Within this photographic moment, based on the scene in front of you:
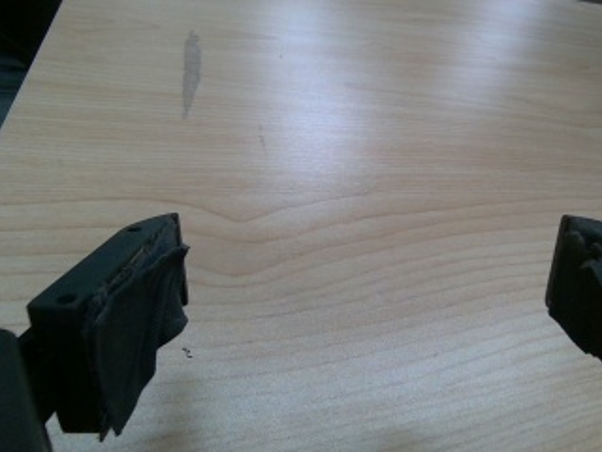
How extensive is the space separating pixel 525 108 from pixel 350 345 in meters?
0.223

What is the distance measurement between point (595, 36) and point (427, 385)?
456mm

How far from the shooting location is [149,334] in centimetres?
7.9

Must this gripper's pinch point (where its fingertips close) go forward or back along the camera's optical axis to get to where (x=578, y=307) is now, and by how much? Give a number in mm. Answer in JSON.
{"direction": "back", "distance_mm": 31}

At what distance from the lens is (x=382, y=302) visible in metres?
0.144

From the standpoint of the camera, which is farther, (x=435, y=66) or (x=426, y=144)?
(x=435, y=66)

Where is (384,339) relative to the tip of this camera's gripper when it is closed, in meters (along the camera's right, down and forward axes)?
(0.011, 0.030, 0.021)

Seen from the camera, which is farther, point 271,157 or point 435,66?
point 435,66

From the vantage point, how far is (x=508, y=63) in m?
0.312

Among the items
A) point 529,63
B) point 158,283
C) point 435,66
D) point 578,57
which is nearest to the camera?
point 158,283

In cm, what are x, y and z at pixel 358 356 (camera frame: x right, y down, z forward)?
(1.8, 4.1, 12.8)

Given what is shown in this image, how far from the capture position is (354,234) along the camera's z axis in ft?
0.538

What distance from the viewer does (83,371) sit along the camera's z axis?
0.065 m

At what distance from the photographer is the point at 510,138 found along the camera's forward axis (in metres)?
0.234

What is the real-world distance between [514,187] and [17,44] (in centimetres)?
145.0

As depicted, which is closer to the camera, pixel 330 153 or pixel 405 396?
pixel 405 396

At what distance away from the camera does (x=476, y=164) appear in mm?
211

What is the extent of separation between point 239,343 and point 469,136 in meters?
0.177

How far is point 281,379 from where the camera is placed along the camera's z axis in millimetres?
120

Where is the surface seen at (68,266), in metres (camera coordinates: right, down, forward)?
(-0.075, 0.013, 0.136)

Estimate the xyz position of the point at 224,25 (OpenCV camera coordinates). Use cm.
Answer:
(-5.0, -13.2, 27.2)

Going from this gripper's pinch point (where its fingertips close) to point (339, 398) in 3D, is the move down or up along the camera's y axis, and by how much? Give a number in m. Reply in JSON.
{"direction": "down", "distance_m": 0.043}

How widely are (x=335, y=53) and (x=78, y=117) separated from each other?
163mm

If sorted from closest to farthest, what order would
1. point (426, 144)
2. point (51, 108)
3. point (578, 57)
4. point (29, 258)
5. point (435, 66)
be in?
point (29, 258) < point (51, 108) < point (426, 144) < point (435, 66) < point (578, 57)

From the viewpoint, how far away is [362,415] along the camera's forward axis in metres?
0.116

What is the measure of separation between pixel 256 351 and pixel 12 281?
0.256 ft

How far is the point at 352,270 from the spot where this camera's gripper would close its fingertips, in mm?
40
